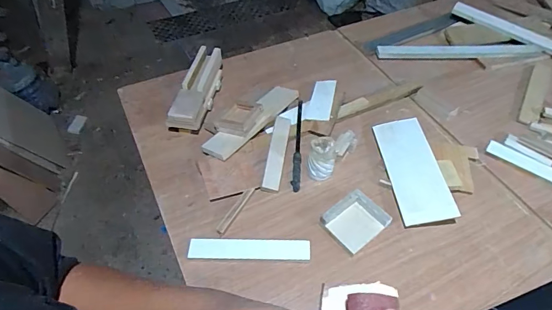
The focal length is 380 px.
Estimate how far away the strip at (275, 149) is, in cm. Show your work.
Edges: (284, 117), (269, 190)
Real size ≈ 18.8 cm
Apparent size = √((284 − 269)² + (190 − 117)²) = 75 px
Distance = focal length × real size / apparent size = 380 × 18.8 / 75 = 95.3 cm
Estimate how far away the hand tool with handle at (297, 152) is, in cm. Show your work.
Edges: (298, 100), (295, 192)
Real size ≈ 24.5 cm
Apparent size = √((298 − 295)² + (192 − 100)²) = 92 px
Distance = focal length × real size / apparent size = 380 × 24.5 / 92 = 101.2 cm
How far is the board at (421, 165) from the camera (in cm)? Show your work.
Edges: (399, 120), (433, 222)
Real size ≈ 26.7 cm
Apparent size = √((433 − 399)² + (222 − 120)²) = 108 px
Distance = focal length × real size / apparent size = 380 × 26.7 / 108 = 93.9 cm
